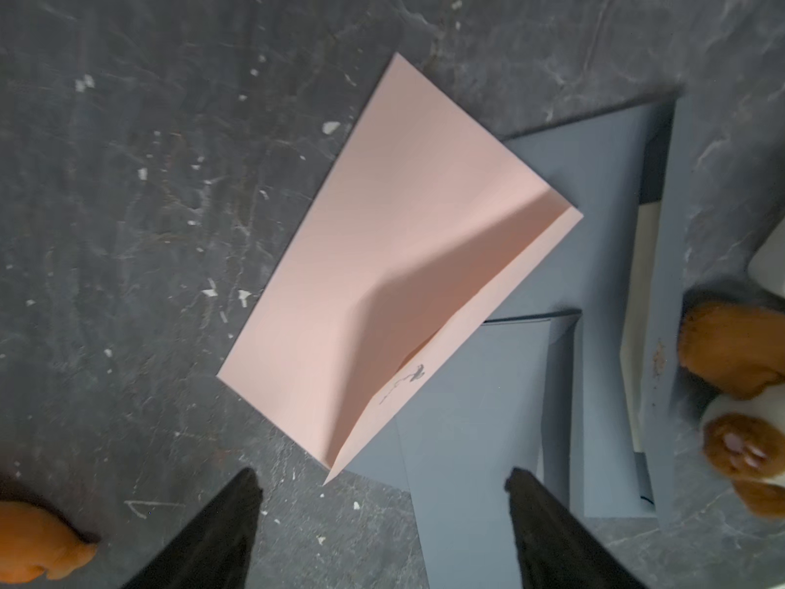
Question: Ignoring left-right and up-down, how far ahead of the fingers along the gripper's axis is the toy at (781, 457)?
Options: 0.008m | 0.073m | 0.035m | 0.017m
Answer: 0.035m

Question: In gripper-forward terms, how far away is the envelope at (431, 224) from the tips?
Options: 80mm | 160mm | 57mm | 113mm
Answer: 113mm

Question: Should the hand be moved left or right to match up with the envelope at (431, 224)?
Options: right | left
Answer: right

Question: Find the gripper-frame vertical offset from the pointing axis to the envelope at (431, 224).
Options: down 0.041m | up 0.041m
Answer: up 0.041m

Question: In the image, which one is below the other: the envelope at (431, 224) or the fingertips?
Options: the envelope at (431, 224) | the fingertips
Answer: the fingertips

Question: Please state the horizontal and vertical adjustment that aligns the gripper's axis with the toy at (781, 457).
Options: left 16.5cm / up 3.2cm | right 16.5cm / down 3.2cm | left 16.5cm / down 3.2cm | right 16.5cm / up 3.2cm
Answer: right 16.5cm / down 3.2cm

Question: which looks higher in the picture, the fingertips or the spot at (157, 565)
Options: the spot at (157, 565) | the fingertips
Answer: the fingertips

